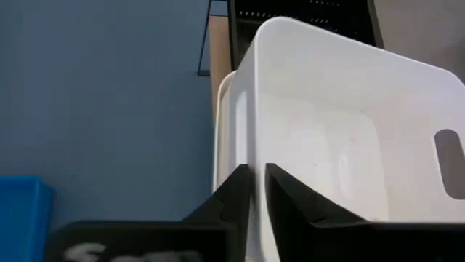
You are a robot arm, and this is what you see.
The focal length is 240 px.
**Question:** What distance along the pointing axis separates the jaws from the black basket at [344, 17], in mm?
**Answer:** 200 mm

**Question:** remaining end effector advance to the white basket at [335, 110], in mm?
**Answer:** 96 mm

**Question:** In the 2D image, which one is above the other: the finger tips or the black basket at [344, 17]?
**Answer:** The black basket at [344, 17]

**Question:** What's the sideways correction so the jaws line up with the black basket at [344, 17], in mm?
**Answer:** Right: 116 mm

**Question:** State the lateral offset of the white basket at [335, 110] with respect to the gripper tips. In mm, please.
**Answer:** Right: 75 mm

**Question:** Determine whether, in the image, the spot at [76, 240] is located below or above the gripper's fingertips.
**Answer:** Below

